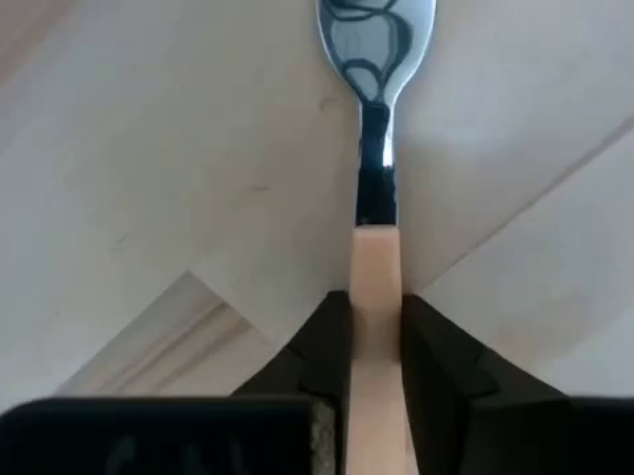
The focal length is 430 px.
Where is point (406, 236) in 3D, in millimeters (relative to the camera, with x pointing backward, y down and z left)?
(-96, 0, -20)

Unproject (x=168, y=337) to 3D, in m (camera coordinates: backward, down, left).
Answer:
(-0.106, 0.024, 0.036)

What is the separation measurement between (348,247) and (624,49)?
0.068m

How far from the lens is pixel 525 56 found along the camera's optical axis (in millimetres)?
82

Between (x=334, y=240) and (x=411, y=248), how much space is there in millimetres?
18

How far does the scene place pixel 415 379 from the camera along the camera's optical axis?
0.270 ft

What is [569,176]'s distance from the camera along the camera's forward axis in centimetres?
9.1

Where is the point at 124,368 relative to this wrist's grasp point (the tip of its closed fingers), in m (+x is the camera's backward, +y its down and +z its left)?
(0.000, 0.014, 0.063)

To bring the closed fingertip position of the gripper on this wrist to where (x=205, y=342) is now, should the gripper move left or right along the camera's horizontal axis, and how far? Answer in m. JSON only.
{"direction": "left", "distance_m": 0.042}

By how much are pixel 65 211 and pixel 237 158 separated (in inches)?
1.54

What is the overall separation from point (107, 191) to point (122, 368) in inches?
1.84

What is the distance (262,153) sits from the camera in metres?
0.089

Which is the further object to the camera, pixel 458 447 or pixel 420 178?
pixel 420 178

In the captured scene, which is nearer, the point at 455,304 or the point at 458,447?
the point at 458,447

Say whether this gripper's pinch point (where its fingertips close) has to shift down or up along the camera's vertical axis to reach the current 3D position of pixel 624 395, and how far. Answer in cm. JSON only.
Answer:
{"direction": "down", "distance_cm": 2.6}

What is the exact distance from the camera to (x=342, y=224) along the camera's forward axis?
0.095 meters

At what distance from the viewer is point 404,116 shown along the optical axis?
0.283 ft

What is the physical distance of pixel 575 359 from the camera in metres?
0.111

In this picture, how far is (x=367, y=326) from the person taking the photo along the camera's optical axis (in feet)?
0.318

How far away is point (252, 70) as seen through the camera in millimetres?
82

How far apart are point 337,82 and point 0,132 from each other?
68 mm

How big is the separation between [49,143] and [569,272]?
0.391 ft

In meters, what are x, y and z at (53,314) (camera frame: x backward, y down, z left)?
(-0.103, 0.018, 0.062)

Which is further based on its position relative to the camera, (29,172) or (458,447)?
(29,172)

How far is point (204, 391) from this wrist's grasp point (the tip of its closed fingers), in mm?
49
